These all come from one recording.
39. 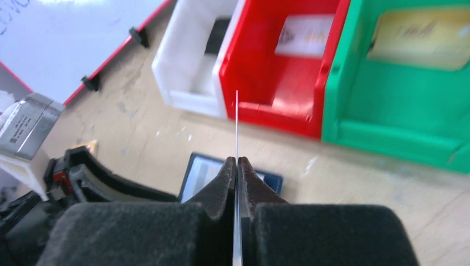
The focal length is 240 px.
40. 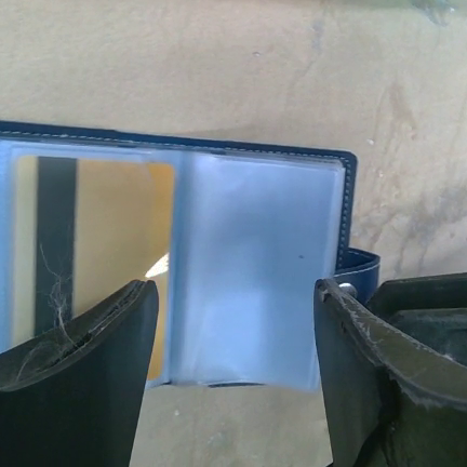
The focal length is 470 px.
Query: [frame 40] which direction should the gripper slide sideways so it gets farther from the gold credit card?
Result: right
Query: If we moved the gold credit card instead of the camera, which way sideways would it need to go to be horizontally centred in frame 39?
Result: left
